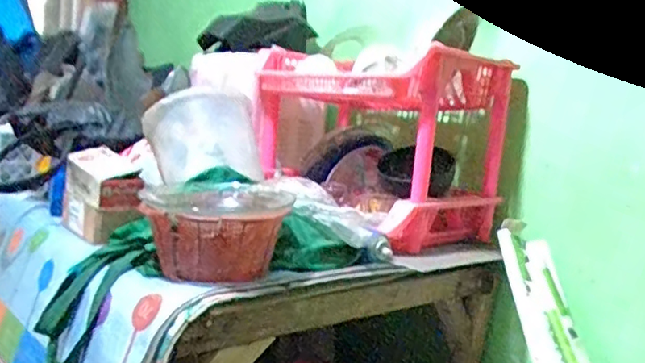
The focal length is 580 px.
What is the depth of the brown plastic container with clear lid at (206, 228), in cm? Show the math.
Opposite edges: (138, 208), (291, 211)
Physical size ≈ 21.4 cm
Apparent size = √((291 - 138)² + (211 - 208)²) = 153 px
Distance = focal length × physical size / apparent size = 580 × 21.4 / 153 = 81.1 cm
